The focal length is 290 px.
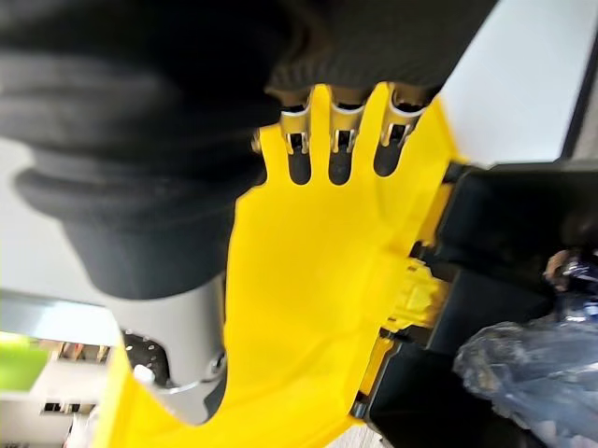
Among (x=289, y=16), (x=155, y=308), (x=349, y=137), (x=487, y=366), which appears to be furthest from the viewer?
(x=487, y=366)

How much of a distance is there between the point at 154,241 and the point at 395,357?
32.5 cm

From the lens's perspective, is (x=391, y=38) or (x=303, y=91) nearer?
(x=391, y=38)

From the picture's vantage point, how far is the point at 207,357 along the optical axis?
0.276 feet

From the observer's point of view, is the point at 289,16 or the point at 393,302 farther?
the point at 393,302

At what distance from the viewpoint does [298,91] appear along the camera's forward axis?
0.267ft

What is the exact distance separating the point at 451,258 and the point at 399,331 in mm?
98

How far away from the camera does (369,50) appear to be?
0.067 meters

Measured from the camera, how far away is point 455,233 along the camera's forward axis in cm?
30.8

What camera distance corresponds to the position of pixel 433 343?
1.024 ft

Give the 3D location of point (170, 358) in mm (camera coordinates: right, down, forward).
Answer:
(-30, 32, 77)

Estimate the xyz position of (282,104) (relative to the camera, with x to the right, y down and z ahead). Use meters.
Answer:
(-0.001, -0.032, 0.070)

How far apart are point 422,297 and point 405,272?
0.109 ft

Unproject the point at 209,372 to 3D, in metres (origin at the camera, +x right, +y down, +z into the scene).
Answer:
(-0.022, 0.040, 0.086)

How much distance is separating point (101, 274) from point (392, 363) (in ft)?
1.080

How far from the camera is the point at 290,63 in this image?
6.4 cm

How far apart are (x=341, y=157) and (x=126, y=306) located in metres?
0.121

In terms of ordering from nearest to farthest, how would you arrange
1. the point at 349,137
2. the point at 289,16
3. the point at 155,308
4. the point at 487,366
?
the point at 289,16 → the point at 155,308 → the point at 349,137 → the point at 487,366

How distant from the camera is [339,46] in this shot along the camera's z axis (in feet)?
0.208

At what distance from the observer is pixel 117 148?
0.159 feet

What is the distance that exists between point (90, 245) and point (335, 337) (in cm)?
28.2

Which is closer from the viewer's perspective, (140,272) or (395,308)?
(140,272)

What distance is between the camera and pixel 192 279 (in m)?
0.072
